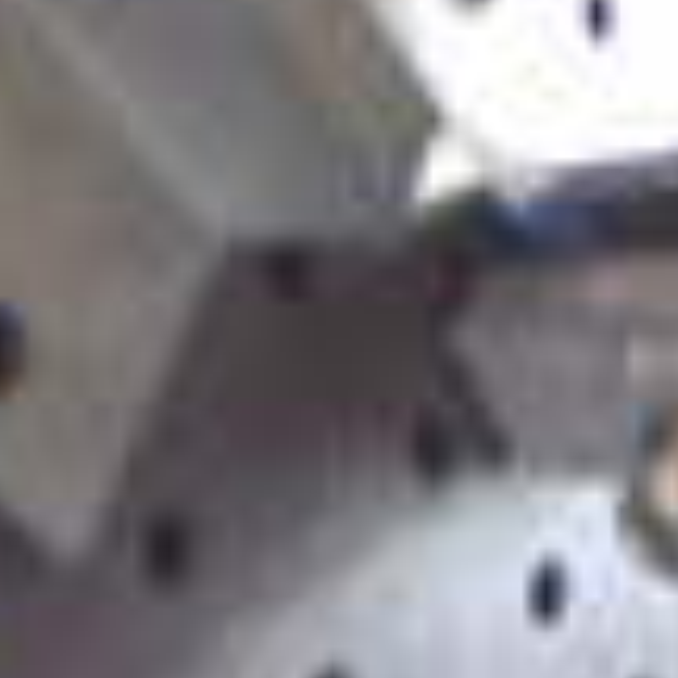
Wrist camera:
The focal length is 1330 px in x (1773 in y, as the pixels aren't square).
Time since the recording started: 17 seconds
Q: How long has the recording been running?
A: The recording has been running for 17 seconds.
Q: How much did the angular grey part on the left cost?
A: Can't tell from the photo.
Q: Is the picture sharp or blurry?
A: The picture is very blurry, with little fine detail visible.
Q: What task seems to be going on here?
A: The task isn't clear, but the camera seems to be close to some grey fixtures on a surface with holes.
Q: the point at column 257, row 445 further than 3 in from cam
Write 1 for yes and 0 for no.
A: 1
